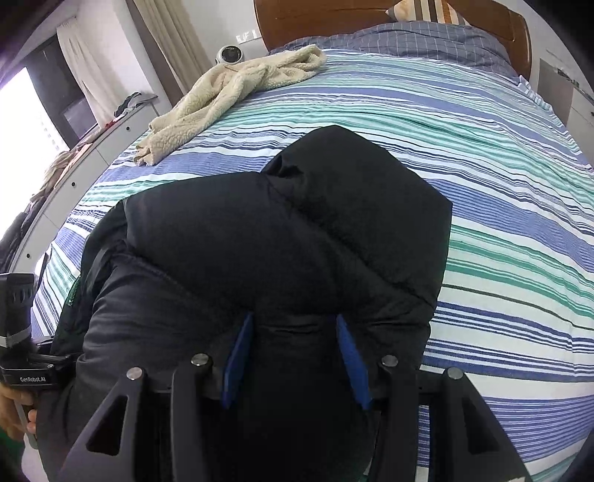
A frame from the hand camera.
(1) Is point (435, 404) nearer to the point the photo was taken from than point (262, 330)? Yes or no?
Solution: yes
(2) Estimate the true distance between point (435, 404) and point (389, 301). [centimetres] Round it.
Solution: 6
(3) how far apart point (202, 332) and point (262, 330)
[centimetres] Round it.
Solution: 4
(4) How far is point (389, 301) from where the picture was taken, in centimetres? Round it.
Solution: 11
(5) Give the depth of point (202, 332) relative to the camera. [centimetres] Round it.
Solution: 12
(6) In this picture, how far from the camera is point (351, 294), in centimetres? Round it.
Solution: 12
